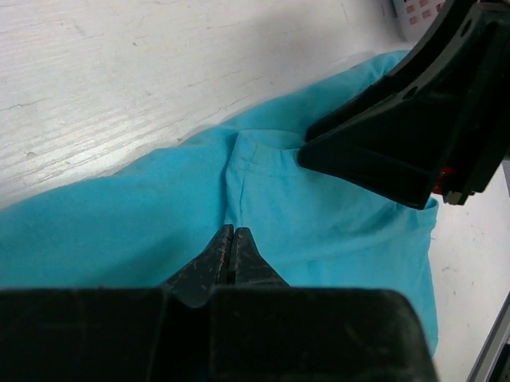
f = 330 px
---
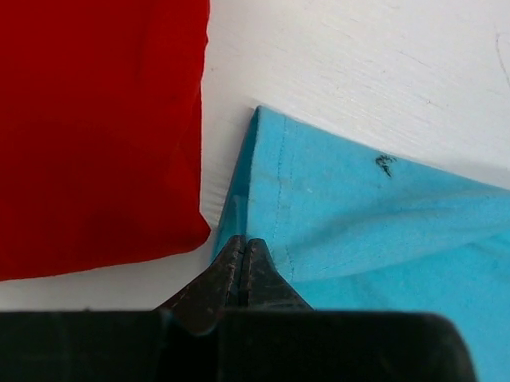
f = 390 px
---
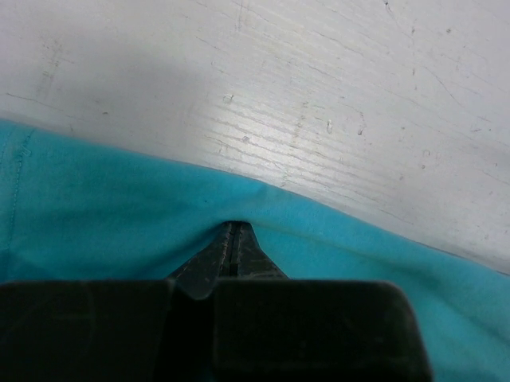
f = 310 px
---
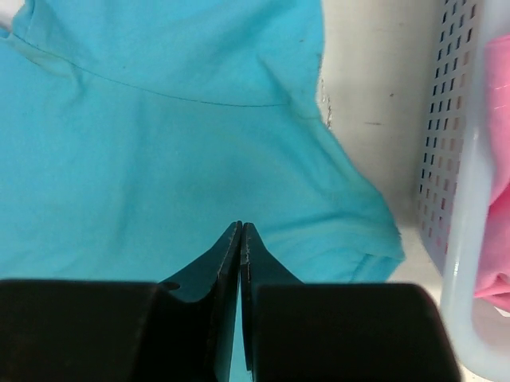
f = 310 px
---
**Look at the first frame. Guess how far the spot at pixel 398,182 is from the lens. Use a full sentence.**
The distance between the lens and the spot at pixel 398,182 is 195 mm.

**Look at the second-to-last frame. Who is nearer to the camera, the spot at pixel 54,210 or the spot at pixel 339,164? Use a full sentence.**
Out of the spot at pixel 54,210 and the spot at pixel 339,164, closest to the camera is the spot at pixel 54,210.

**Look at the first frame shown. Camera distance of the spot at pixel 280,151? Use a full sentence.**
The depth of the spot at pixel 280,151 is 213 mm.

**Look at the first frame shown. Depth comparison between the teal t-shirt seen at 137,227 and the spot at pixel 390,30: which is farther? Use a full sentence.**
For the teal t-shirt seen at 137,227 versus the spot at pixel 390,30, the deeper object is the spot at pixel 390,30.

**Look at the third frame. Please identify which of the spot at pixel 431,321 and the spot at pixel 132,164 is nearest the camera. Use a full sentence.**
Weighing the spot at pixel 431,321 against the spot at pixel 132,164 for camera distance, the nearer is the spot at pixel 132,164.

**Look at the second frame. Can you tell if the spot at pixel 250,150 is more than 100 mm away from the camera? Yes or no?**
Yes

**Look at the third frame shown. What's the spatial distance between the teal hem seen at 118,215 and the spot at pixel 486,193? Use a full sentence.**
The direct distance between the teal hem seen at 118,215 and the spot at pixel 486,193 works out to 201 mm.

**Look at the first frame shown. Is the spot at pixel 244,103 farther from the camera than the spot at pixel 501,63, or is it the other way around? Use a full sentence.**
Between the spot at pixel 501,63 and the spot at pixel 244,103, the one that lies farther from the camera is the spot at pixel 244,103.

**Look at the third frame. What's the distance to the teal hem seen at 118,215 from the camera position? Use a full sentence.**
The distance between the camera and the teal hem seen at 118,215 comes out to 139 mm.

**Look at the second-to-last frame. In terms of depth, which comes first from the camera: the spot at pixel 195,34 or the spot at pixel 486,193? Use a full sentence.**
Of the two, the spot at pixel 195,34 and the spot at pixel 486,193, the one nearest the camera is the spot at pixel 195,34.

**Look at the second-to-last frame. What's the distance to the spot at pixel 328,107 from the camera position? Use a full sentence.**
The depth at the spot at pixel 328,107 is 151 mm.

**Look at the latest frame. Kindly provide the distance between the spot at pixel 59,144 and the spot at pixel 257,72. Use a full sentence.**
The distance from the spot at pixel 59,144 to the spot at pixel 257,72 is 142 mm.

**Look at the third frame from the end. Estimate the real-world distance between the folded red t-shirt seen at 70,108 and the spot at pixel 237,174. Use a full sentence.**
A string stretched from the folded red t-shirt seen at 70,108 to the spot at pixel 237,174 would measure 76 mm.

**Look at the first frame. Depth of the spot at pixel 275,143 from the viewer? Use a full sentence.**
The spot at pixel 275,143 has a depth from the camera of 215 mm.

